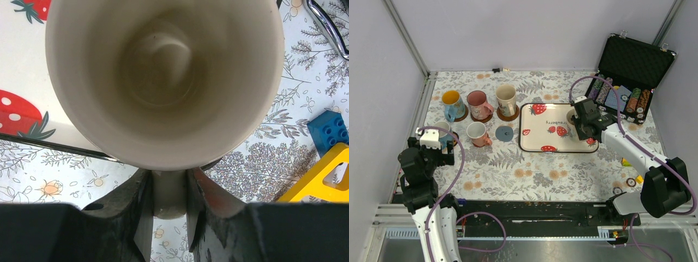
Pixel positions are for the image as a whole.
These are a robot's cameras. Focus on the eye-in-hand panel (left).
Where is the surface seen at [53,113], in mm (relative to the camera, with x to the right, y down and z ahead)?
(-114, -16, 220)

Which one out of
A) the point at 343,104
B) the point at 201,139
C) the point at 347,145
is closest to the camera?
the point at 201,139

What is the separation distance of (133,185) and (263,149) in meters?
0.225

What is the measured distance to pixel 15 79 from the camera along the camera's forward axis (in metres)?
0.206

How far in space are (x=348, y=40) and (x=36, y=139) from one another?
346mm

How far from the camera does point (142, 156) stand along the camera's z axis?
0.306ft

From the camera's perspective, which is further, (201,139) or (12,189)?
(12,189)

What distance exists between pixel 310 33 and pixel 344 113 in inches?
4.43

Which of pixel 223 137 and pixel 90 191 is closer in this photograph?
pixel 223 137

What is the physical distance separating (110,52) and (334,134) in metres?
0.271

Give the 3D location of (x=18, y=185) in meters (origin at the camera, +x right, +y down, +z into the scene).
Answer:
(-0.158, 0.055, 0.235)

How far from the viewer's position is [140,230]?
85mm

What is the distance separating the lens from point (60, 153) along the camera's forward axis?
23.5 cm

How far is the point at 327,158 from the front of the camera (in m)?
0.275

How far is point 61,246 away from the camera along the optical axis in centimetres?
3.4

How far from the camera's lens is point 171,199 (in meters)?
0.125

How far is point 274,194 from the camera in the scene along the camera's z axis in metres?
0.306
